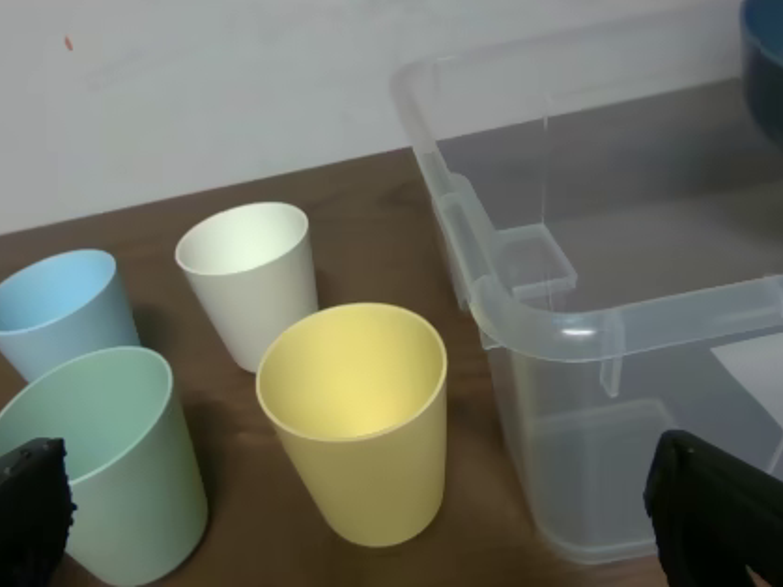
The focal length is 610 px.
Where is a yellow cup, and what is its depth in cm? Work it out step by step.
Pixel: (352, 369)
Opposite edges: (351, 305), (351, 541)
Span in the image = 541 - 305 = 236 px
True span ≈ 9.9 cm
Depth = focal length × true span / span in the image = 610 × 9.9 / 236 = 25.6 cm
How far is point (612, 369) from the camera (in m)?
0.18
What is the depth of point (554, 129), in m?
0.40
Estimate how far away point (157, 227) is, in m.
0.56
